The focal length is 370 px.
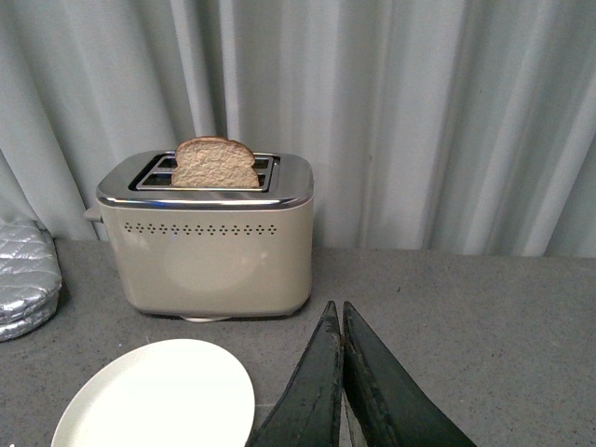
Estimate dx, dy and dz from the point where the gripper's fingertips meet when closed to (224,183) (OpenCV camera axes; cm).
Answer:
(-9.5, -7.5, 34.0)

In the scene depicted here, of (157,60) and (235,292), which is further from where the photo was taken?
(157,60)

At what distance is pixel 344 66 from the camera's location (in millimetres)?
509

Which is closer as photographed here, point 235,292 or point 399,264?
point 235,292

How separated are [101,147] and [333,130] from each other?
378mm

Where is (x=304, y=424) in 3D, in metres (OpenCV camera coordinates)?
(0.001, 0.032, 0.060)

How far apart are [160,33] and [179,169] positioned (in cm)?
22.6

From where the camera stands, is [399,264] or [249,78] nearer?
[249,78]

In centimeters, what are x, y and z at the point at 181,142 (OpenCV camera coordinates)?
(-19.2, -14.1, 60.6)

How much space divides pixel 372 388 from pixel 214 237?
366 millimetres

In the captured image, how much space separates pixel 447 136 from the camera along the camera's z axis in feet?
1.851

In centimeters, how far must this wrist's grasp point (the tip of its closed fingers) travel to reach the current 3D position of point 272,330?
40.1

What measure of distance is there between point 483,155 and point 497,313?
242 millimetres

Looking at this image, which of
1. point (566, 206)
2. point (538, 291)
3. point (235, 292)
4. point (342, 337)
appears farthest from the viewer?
point (566, 206)

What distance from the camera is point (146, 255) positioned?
1.420 feet

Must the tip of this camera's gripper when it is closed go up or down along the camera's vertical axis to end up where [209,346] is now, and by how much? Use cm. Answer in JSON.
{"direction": "down", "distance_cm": 11.7}

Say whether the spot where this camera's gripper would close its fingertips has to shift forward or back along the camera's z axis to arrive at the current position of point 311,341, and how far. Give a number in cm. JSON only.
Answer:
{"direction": "back", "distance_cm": 1.9}

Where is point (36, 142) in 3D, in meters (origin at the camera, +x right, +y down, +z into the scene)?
(-0.402, -0.131, 0.564)

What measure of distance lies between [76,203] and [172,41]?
0.322 m

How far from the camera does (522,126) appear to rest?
1.761 feet

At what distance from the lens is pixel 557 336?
0.476 metres

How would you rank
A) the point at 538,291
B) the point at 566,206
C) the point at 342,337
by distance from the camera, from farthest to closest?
the point at 566,206 > the point at 538,291 > the point at 342,337

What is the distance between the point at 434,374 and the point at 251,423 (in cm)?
21.2

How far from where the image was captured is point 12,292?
470mm

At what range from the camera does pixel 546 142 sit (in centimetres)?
57.0

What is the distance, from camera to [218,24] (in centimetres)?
51.5

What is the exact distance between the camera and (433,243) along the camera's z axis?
26.99 inches
